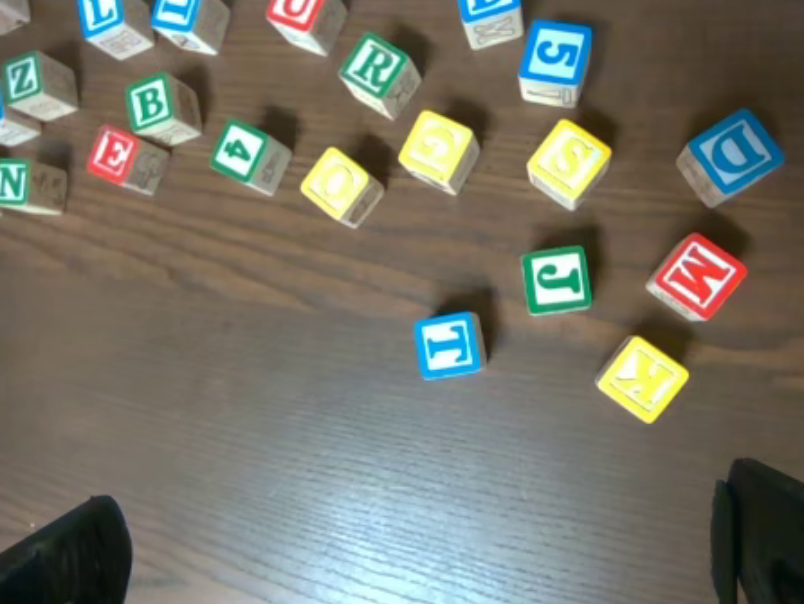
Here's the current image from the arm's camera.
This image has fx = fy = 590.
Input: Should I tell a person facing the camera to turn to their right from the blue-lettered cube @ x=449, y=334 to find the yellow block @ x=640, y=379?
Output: No.
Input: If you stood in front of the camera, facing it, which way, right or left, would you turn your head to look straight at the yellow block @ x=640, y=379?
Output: Left.
